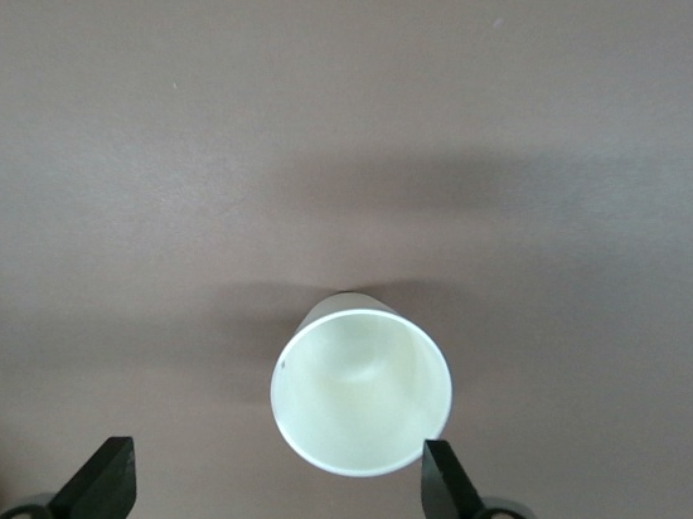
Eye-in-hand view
[INFO] range to the white plastic cup at pixel (x=362, y=392) (m): 0.287
[INFO] the white plastic cup at pixel (x=362, y=392) side relative to gripper (left/right): right
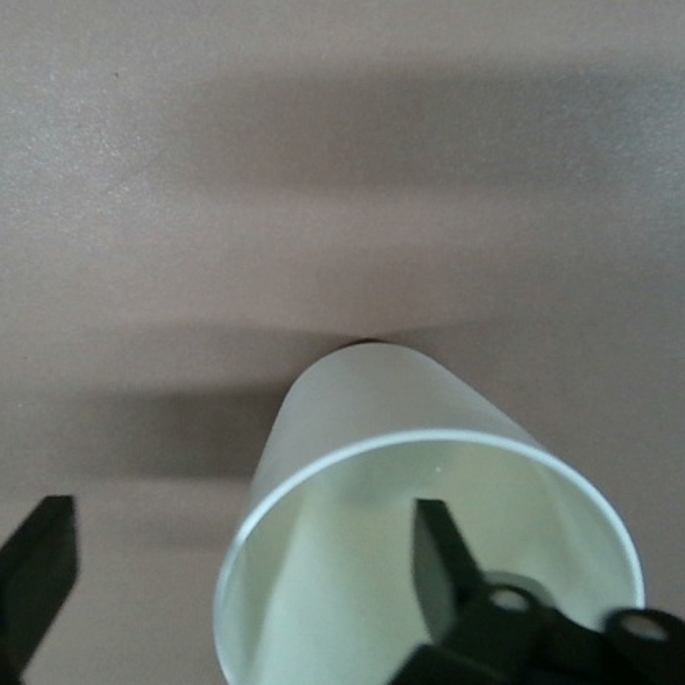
[INFO] range to the white plastic cup (m): 0.109
[INFO] the white plastic cup side relative to gripper (left/right): right
